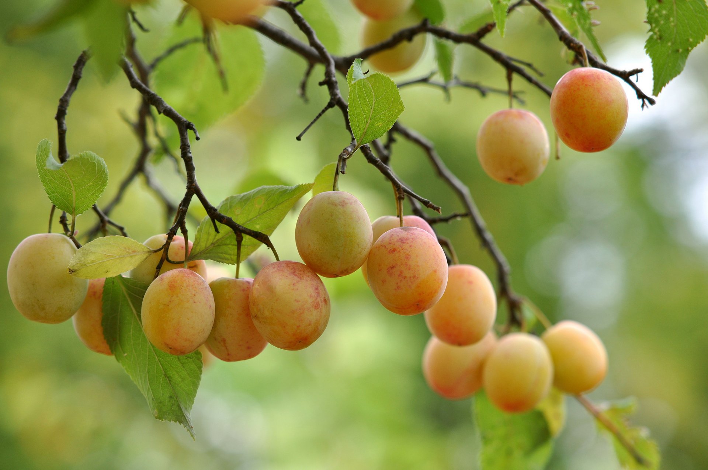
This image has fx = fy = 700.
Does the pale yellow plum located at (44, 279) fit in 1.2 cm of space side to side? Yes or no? no
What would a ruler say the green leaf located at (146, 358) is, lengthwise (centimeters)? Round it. 6 cm
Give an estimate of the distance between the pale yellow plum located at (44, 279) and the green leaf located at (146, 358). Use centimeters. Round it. 4 cm
